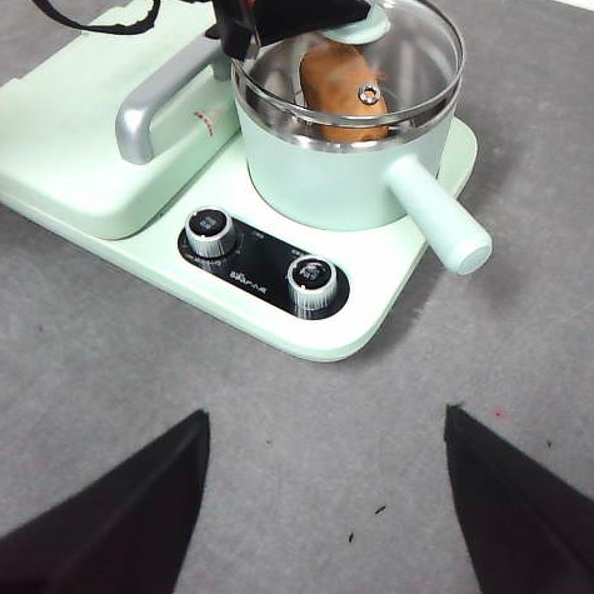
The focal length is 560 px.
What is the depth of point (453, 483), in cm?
11.3
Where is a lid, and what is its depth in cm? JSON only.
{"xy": [363, 84], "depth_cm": 37.5}
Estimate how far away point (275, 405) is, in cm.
40.4
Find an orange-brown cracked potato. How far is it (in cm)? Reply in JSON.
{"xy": [333, 71], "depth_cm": 38.1}
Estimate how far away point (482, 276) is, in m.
0.465
